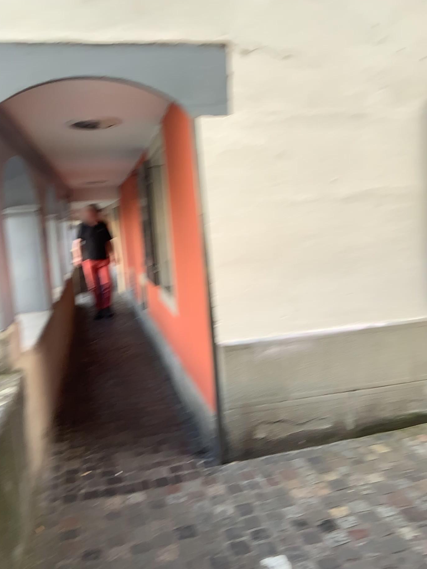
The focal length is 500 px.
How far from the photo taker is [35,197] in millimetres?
4828

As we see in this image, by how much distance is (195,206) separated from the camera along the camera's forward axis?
2844 mm

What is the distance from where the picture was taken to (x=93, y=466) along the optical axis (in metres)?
2.94

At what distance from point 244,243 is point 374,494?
147cm

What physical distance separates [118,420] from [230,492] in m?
1.32

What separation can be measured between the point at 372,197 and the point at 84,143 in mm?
2499

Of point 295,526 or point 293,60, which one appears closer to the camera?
point 295,526

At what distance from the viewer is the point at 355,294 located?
3034mm

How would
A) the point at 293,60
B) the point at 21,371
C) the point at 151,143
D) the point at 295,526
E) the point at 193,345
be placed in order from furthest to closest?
the point at 151,143
the point at 193,345
the point at 293,60
the point at 21,371
the point at 295,526

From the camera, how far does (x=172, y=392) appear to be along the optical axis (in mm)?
4162

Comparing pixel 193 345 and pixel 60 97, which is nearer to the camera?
pixel 60 97

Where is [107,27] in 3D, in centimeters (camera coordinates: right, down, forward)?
(-55, -133, 257)

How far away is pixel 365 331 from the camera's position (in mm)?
3043

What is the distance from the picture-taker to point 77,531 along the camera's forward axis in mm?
2338

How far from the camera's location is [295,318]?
2947 millimetres

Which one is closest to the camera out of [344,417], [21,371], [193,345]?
[21,371]

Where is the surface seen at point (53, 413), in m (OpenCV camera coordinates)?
(-1.20, 0.97, 3.73)

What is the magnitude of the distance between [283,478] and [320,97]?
7.04ft

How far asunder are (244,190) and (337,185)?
0.57 m

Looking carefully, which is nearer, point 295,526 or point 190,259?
point 295,526

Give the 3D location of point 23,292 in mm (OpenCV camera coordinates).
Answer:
(-1737, 73, 4540)

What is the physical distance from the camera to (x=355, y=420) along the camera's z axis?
3.09m

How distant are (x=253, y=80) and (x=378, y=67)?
30.4 inches
